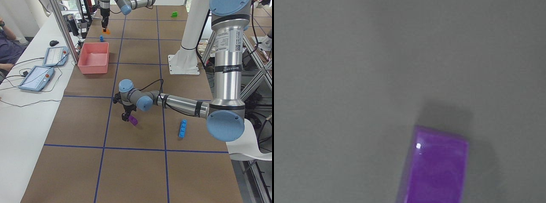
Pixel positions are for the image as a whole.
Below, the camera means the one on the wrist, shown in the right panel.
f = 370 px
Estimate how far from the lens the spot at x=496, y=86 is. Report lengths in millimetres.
233 mm, roughly.

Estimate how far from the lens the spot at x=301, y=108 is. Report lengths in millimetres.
226 mm, roughly.

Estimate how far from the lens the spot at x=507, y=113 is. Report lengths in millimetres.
235 mm, roughly.

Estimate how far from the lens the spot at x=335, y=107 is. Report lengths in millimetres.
228 mm, roughly.

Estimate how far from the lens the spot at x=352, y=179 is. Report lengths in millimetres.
233 mm, roughly.

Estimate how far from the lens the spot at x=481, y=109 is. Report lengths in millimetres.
234 mm, roughly.

